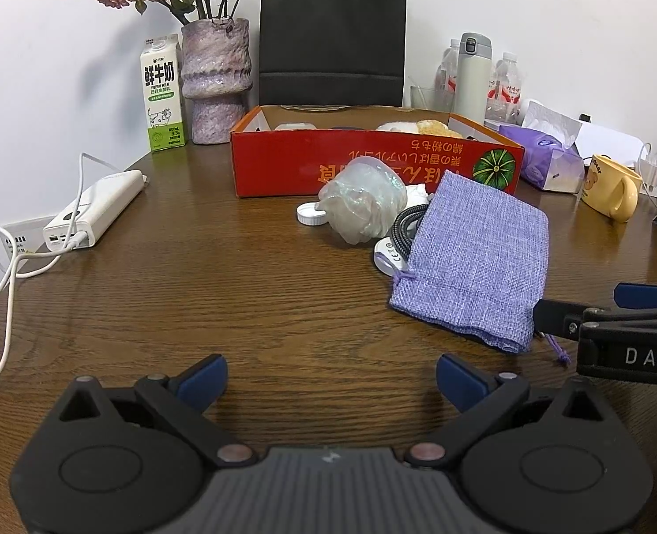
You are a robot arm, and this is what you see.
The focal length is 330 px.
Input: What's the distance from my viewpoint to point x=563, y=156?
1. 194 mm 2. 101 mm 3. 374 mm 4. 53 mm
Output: 3.
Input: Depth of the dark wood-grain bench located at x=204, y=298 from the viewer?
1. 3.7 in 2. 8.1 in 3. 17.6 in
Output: 2.
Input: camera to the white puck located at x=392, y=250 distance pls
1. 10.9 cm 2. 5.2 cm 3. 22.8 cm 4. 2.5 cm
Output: 3.
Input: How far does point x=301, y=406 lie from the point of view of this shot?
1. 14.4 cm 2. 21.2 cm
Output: 1.
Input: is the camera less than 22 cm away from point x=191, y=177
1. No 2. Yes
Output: 1.
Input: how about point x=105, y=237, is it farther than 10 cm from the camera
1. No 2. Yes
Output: 2.
